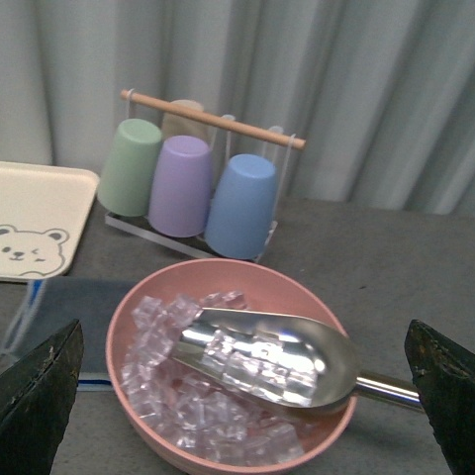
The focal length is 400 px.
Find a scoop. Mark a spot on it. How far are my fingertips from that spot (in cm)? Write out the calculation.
Where the fingertips would meet: at (235, 330), depth ≈ 10.0 cm
Scoop: at (293, 361), depth ≈ 31.4 cm
Ahead = object depth - fingertip depth = 31.4 - 10.0 = 21.4 cm
Right of the fingertips ≈ 6.3 cm
Down from the fingertips ≈ 7.3 cm
Straight-line distance = √(ahead² + right² + down²) = √(21.4² + 6.3² + 7.3²) = 23.5 cm
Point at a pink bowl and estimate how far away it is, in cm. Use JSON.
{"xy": [270, 291], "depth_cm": 39.1}
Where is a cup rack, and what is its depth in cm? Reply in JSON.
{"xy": [196, 247], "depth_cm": 56.3}
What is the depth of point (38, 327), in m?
0.404
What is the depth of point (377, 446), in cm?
36.3
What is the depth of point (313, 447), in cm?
27.7
